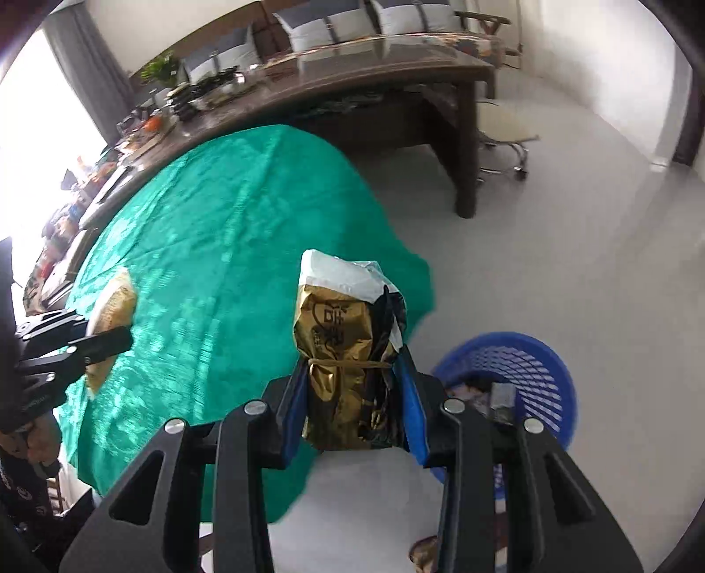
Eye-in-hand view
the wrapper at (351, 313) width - 4.0 cm
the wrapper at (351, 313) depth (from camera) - 10.4 cm
